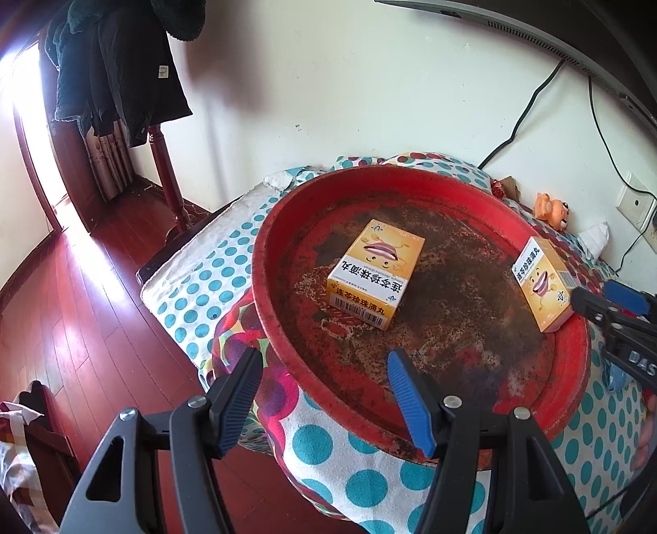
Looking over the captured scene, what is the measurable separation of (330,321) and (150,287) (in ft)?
1.27

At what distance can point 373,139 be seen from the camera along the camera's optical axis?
479 millimetres

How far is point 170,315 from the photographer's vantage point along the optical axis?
13.90 inches

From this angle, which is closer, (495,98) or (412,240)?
(412,240)

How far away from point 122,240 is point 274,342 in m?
1.67

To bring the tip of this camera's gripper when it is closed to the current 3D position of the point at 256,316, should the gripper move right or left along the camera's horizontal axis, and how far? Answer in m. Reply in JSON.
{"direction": "left", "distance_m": 0.051}

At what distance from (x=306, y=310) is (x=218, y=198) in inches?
41.15

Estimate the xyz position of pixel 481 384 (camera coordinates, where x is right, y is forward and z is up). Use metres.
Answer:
(0.116, 0.149, -0.075)

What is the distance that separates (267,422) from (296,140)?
660 mm

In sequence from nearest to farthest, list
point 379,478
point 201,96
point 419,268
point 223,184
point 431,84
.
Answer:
point 379,478 < point 419,268 < point 431,84 < point 201,96 < point 223,184

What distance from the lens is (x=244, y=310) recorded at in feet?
0.62

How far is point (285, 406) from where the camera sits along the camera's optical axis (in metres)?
0.14

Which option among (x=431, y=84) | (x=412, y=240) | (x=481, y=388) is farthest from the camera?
(x=431, y=84)

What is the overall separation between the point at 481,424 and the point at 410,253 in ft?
0.49

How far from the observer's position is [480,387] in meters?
0.15

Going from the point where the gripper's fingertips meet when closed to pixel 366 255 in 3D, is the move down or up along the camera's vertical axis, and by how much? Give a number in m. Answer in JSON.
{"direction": "up", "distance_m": 0.055}

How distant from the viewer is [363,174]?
0.28 m

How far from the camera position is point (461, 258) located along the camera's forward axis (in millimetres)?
237

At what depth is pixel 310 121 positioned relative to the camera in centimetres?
53.3

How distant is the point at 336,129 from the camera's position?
513 millimetres

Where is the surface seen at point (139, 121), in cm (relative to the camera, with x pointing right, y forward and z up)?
(-42.5, 37.0, 37.2)

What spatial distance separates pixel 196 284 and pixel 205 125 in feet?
2.48

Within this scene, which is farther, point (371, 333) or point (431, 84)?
point (431, 84)

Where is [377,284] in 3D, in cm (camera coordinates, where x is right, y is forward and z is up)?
(3.6, 16.8, -0.1)

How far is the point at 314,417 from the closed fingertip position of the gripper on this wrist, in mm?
48

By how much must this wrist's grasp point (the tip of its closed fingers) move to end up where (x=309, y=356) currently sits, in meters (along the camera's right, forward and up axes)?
(-0.009, 0.033, -0.014)
